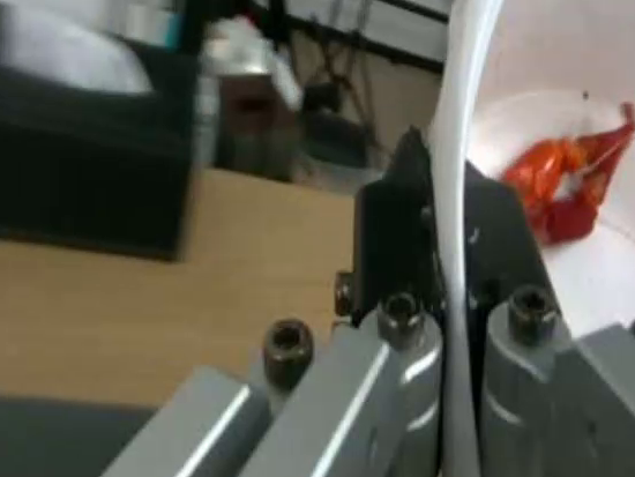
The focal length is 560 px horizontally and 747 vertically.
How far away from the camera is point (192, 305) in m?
0.439

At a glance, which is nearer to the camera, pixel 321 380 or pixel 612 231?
pixel 321 380

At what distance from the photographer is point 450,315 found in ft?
0.362

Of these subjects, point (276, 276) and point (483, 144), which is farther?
point (276, 276)

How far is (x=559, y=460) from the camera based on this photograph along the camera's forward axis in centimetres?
9.1

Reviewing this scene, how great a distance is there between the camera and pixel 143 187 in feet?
1.470

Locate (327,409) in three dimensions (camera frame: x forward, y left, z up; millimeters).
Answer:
(82, -2, -18)

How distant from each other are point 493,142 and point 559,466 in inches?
5.00

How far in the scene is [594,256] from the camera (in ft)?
0.682

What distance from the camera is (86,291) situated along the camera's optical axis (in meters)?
0.420

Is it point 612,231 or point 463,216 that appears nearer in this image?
point 463,216

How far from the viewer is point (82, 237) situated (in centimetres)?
44.7

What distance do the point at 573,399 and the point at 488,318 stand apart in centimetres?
2.2

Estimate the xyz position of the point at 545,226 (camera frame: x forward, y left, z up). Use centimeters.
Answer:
(20.4, -8.6, 0.3)

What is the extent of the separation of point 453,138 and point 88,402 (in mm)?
315

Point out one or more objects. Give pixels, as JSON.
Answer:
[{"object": "black tissue box", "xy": [44, 138]}]

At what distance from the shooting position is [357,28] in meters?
2.909

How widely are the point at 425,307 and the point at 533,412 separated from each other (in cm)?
2.3
